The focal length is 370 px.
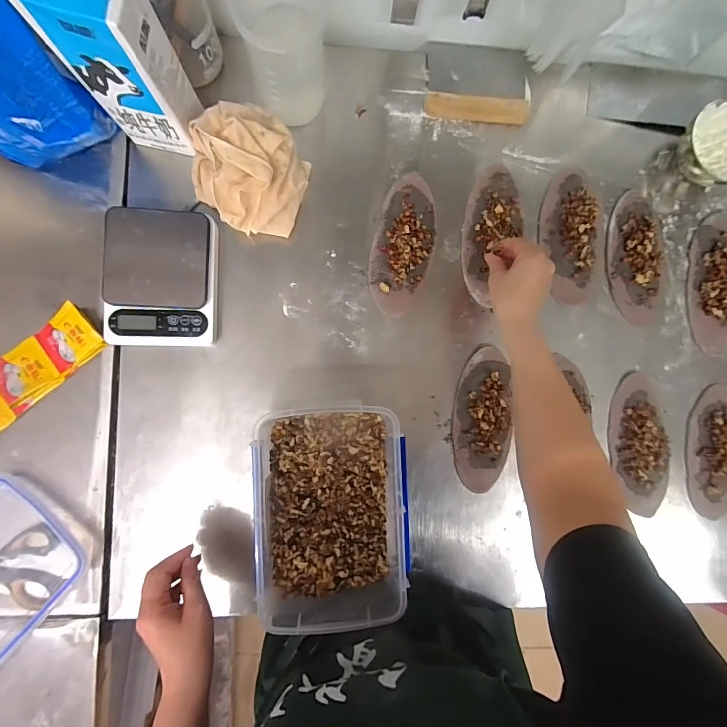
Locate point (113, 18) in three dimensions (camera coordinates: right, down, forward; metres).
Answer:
(-0.212, -0.293, 0.312)

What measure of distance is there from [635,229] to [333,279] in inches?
17.57

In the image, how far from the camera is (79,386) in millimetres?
473

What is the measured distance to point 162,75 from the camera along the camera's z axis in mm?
387

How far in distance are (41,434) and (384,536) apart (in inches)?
18.36

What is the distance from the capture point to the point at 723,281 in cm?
53.4

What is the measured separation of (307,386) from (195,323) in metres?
0.168

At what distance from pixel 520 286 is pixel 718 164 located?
394mm

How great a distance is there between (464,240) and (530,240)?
0.101 m

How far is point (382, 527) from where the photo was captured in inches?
19.43

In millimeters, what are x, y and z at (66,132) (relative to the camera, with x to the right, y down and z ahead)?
(-360, -280, 445)

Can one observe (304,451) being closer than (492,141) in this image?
Yes

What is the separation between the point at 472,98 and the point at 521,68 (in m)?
0.087

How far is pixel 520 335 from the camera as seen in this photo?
406mm

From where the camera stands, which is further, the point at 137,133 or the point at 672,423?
the point at 672,423

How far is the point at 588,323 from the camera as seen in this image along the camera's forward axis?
538 mm

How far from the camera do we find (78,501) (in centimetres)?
47.8

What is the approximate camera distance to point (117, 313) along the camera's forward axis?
0.471m

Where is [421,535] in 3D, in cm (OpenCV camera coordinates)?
(8.2, 24.2, 51.6)

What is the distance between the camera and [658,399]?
0.548 metres

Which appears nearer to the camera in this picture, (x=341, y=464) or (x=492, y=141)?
(x=341, y=464)
